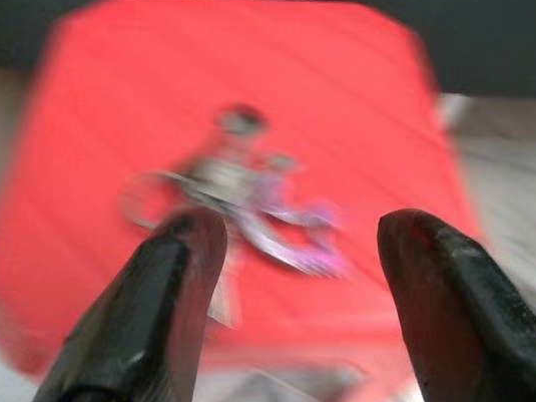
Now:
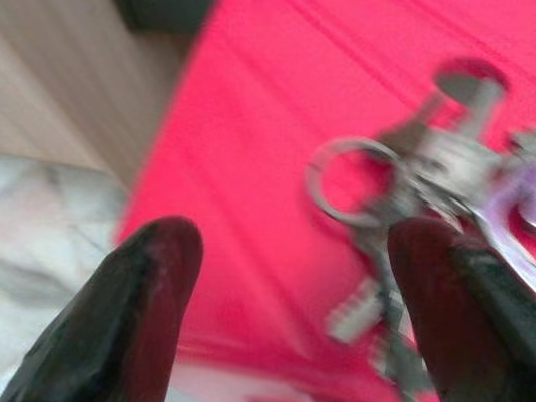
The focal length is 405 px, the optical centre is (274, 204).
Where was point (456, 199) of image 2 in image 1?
[226, 205]
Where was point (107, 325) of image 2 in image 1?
on the gripper
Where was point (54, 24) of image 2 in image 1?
out of view
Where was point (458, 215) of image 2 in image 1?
[224, 215]
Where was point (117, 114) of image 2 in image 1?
out of view
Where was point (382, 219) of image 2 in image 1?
hidden
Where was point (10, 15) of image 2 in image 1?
out of view
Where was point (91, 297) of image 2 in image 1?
on the gripper
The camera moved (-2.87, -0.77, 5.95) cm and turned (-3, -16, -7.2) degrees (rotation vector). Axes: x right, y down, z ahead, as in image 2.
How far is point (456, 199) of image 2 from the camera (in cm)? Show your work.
Match in image 1: (226, 205)
Lens distortion: small
Without the rotation = (226, 205) rotated by (3, 16, 7.2) degrees = (341, 185)
Disparity in x = 341 - 456 = -115 px
Pixels from centre = 341 - 274 = 67 px
Depth = (focal length · move right - pixels from centre · move ahead) / disparity = (405 · (-2.87) - 67 · 5.95) / (-115) = (-1162.35 - 398.65) / (-115) = -1561 / (-115) = 13.6 cm
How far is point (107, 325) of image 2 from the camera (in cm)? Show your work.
Match in image 1: it moves with the camera, so can't triangulate
Depth by eye ≈ 5.9 cm
